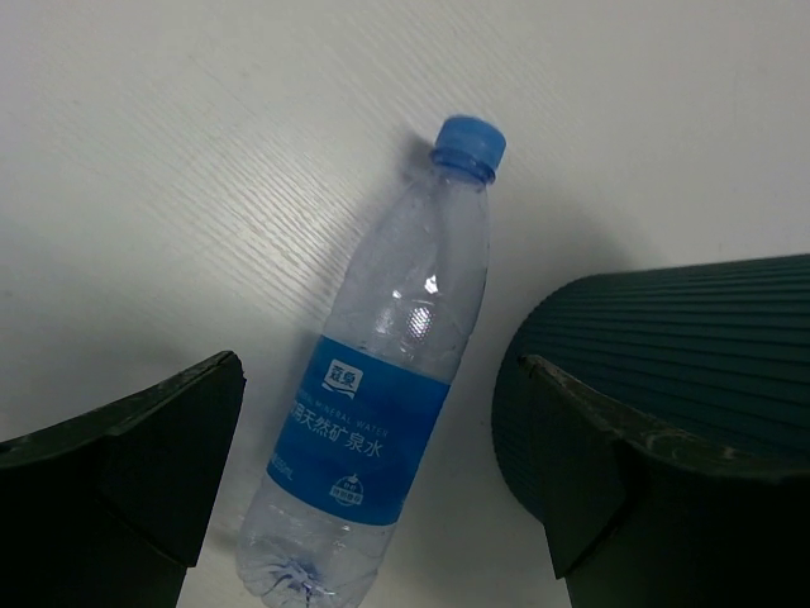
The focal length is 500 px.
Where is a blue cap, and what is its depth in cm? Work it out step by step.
Pixel: (471, 145)
Endpoints: (439, 134), (501, 157)
Apparent size = √((501 − 439)² + (157 − 134)²) = 66 px
Physical size ≈ 3.0 cm
Distance from the camera = focal length × physical size / apparent size = 500 × 3.0 / 66 = 22.7 cm
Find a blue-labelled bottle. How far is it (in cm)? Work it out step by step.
Pixel: (322, 518)
Endpoints: (320, 341), (446, 392)
Apparent size = √((446 − 320)² + (392 − 341)²) = 136 px
Physical size ≈ 5.8 cm
Distance from the camera = focal length × physical size / apparent size = 500 × 5.8 / 136 = 21.3 cm
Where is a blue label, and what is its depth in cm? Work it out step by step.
Pixel: (356, 433)
Endpoints: (325, 510), (383, 363)
Apparent size = √((383 − 325)² + (510 − 363)²) = 158 px
Physical size ≈ 6.1 cm
Distance from the camera = focal length × physical size / apparent size = 500 × 6.1 / 158 = 19.3 cm
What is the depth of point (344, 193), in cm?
25.0
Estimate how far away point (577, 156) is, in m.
0.30
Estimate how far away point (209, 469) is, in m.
0.12
